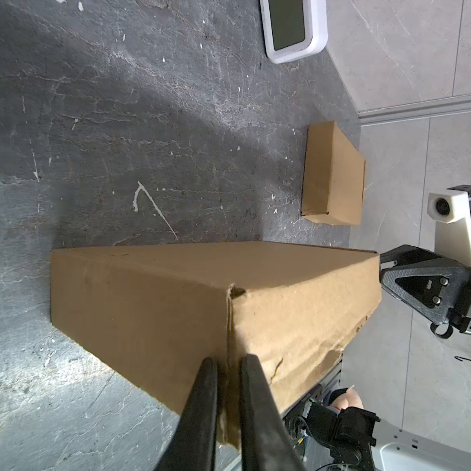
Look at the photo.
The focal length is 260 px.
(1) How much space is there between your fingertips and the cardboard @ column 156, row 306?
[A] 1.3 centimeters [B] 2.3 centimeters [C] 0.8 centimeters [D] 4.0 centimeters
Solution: D
